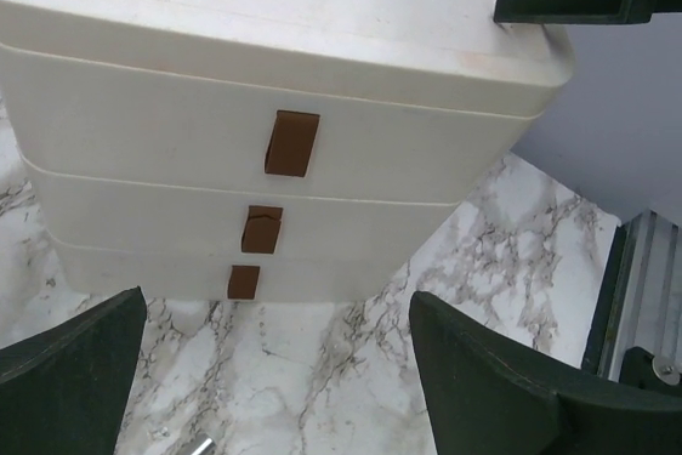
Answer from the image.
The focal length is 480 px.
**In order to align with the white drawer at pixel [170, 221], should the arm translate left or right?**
Hmm, left.

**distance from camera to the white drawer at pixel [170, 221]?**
Depth: 29.2 centimetres.

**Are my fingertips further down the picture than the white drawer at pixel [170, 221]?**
Yes.

